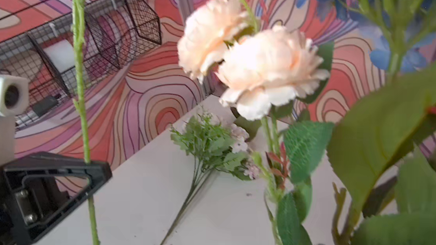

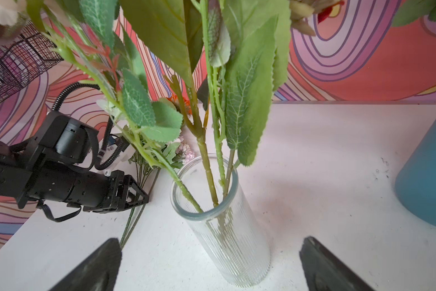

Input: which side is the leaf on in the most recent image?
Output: left
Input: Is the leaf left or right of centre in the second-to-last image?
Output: right
